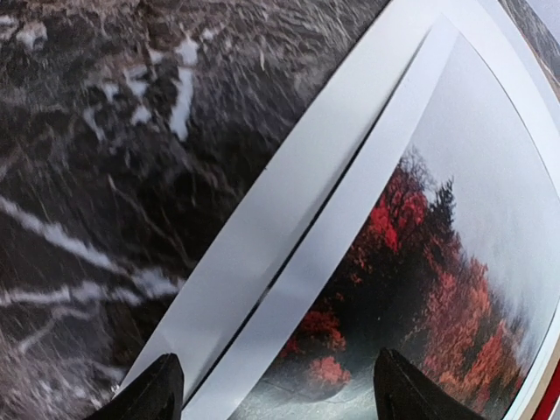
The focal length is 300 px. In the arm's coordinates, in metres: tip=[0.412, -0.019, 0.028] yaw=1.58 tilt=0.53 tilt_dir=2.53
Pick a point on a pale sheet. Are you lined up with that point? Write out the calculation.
Pale sheet: at (262, 236)
Going straight down, the gripper lands at: (268, 354)
Offset right in the picture ≈ -0.001 m
Offset up in the picture ≈ 0.045 m
Picture right, in the arm's axes = (cos(yaw), sin(yaw)) = (cos(1.58), sin(1.58)) = (-0.009, 1.000)
Picture up, in the arm's axes = (-sin(yaw), cos(yaw)) = (-1.000, -0.009)
Move = offset right × picture right + offset up × picture up = -0.001 × (-0.009, 1.000) + 0.045 × (-1.000, -0.009) = (-0.045, -0.001) m
New position = tip + move = (0.412, -0.019) + (-0.045, -0.001) = (0.367, -0.020) m
Length of the move = √((-0.045)² + (-0.001)²) = 0.045 m
Lined up (within 0.02 m)? 0.045 ≥ 0.02, so no
